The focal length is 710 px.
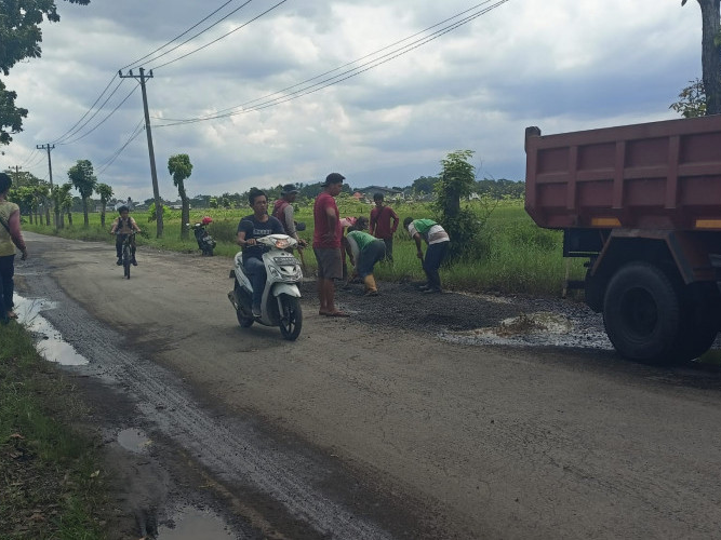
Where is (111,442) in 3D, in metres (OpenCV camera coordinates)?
(-1.80, 1.25, 5.10)

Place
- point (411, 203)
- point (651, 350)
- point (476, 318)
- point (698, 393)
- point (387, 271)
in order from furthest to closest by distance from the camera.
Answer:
point (411, 203) → point (387, 271) → point (476, 318) → point (651, 350) → point (698, 393)

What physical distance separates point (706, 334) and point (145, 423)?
526cm

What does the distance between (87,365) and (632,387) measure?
5496mm

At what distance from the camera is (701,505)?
3.71m

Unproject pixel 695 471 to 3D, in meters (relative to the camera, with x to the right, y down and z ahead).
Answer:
(1.97, 1.19, 4.18)

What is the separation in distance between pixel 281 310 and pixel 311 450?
3992 mm

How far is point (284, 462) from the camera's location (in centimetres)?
459

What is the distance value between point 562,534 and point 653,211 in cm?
439

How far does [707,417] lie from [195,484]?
12.0 feet

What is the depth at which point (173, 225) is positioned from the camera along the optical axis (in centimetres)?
5891

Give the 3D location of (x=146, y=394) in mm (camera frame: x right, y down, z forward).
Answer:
(-1934, 1128, 6364)

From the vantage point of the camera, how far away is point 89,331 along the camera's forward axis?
9.60 m

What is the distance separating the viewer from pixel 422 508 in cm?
384

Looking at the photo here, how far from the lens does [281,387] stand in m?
6.42

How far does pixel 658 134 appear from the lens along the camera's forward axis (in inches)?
266

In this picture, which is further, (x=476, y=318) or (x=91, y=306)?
(x=91, y=306)

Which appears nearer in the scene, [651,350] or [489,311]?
[651,350]

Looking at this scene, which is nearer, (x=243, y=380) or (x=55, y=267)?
(x=243, y=380)

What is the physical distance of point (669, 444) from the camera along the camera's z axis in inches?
182

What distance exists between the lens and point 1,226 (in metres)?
9.06

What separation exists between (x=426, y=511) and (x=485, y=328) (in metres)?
5.47

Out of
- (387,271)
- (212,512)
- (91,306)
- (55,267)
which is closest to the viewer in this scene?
(212,512)
